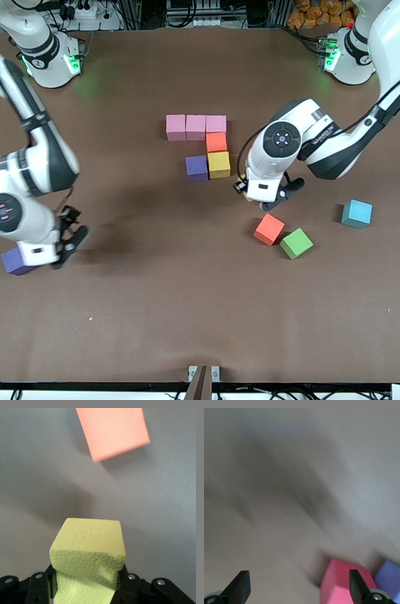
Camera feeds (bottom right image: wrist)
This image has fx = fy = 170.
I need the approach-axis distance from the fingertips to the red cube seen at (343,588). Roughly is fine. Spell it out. One inch.
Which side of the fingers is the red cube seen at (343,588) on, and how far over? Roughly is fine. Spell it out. Right by two inches.
